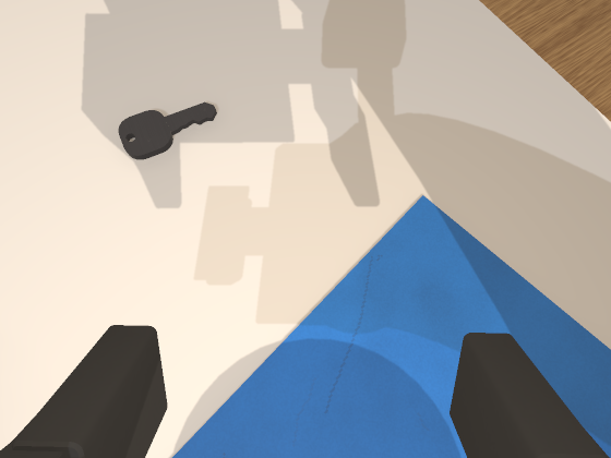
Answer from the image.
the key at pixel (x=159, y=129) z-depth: 7 inches
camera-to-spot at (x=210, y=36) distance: 7 inches
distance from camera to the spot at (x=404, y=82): 7 inches
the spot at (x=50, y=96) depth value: 7 inches
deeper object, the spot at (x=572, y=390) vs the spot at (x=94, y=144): the spot at (x=94, y=144)
